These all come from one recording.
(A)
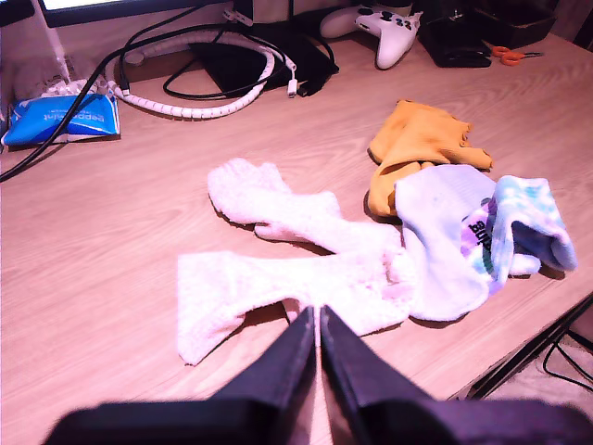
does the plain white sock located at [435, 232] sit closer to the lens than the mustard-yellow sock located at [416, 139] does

yes

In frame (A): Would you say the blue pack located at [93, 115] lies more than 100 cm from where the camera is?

no

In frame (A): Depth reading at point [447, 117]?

54.2 cm

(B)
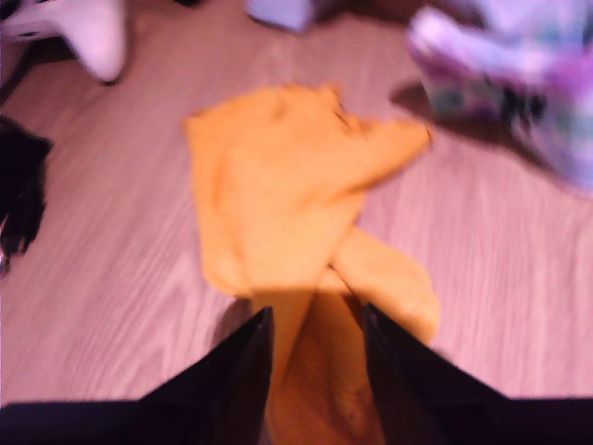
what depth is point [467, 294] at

16.5 cm

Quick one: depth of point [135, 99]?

27.1 cm

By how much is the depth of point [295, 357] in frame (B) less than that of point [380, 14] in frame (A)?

50.7 cm

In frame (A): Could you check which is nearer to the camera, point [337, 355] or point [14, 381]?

point [337, 355]

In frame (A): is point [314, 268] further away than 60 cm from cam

no

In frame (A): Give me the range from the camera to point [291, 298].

32.9 cm

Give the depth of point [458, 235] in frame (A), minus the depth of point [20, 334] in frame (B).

17.2 cm

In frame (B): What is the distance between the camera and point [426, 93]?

21.0 cm

